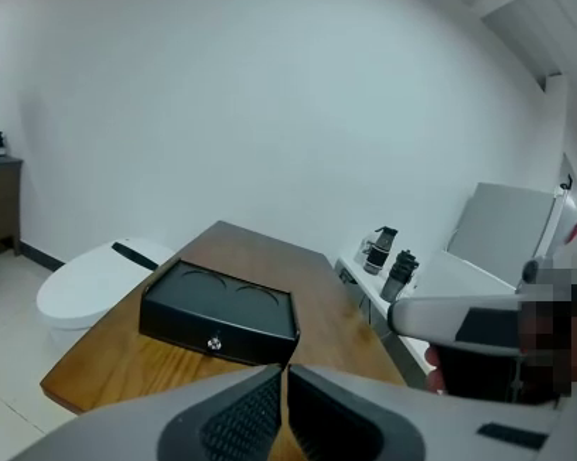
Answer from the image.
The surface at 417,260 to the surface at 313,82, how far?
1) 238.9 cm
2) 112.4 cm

2

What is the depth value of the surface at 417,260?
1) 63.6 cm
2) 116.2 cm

2

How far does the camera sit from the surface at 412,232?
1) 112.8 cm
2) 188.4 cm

1

